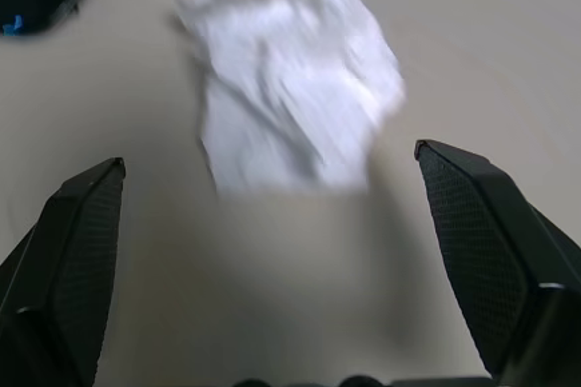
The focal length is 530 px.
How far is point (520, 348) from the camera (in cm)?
8.3
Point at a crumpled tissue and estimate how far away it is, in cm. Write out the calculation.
Pixel: (297, 75)
Opposite edges: (203, 97), (395, 59)
Size in the image = sqrt((395 - 203)**2 + (97 - 59)**2) = 196 px
Real size ~ 6.0 cm
Depth = focal length * real size / size in the image = 530 * 6.0 / 196 = 16.2 cm
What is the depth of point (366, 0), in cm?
18.5
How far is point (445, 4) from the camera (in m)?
0.186
